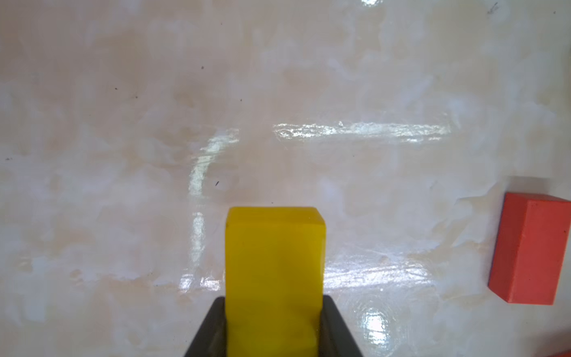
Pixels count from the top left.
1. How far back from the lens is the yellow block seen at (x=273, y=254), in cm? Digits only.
8.3
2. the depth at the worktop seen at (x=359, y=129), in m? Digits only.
0.158
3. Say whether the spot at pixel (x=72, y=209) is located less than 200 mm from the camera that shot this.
Yes
